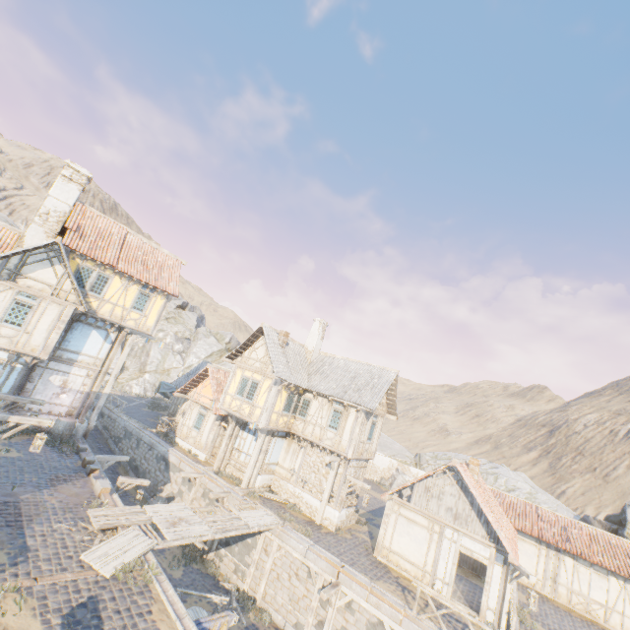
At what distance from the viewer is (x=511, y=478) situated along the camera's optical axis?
3438 cm

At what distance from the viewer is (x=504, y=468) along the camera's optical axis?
123 feet

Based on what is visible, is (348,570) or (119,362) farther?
(119,362)

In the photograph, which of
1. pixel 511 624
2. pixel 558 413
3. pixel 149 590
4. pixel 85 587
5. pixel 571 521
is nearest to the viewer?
pixel 85 587

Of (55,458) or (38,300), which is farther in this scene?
(38,300)

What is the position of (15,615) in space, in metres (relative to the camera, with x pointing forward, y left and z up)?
(7.07, 6.73, -6.75)

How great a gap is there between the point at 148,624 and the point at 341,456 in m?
12.4

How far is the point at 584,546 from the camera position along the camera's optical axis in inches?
757

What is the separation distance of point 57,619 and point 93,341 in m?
14.8

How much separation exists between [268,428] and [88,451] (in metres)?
9.74

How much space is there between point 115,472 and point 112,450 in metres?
3.04

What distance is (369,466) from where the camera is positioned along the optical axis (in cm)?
3612

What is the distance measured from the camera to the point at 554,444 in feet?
202

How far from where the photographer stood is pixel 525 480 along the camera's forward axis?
37.2 meters

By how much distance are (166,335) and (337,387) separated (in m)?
42.9

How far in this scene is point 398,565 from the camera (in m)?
15.8

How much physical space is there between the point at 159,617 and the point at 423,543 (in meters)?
12.4

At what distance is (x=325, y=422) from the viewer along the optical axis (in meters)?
20.1

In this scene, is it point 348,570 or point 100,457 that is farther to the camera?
point 100,457

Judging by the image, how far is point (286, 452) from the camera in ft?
70.0

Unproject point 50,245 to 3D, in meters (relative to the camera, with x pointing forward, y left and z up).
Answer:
(16.69, 14.00, 3.68)

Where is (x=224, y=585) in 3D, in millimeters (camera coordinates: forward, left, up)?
(15344, 4387, -13162)

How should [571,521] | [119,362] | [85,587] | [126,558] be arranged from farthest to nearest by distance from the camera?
[571,521], [119,362], [126,558], [85,587]
